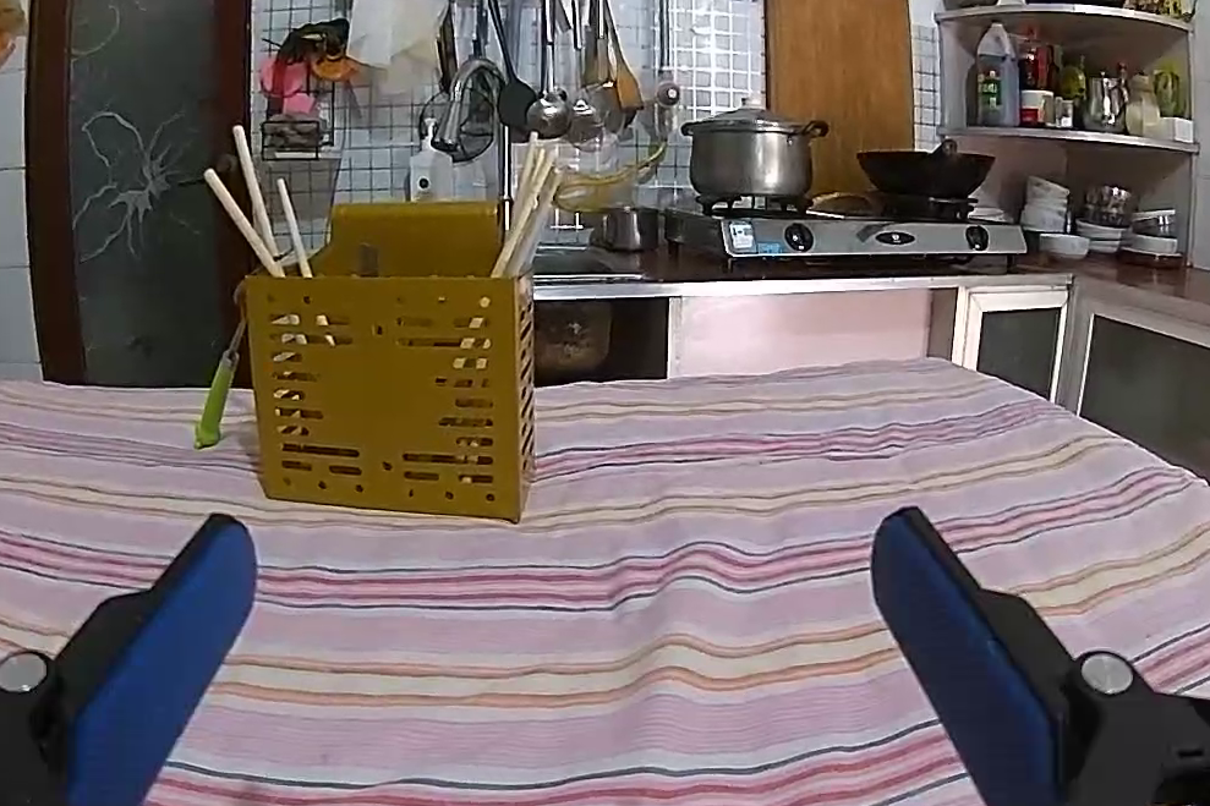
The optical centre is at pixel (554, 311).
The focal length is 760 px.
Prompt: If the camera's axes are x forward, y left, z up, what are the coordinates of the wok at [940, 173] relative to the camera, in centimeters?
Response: 139.8, -78.1, 25.1

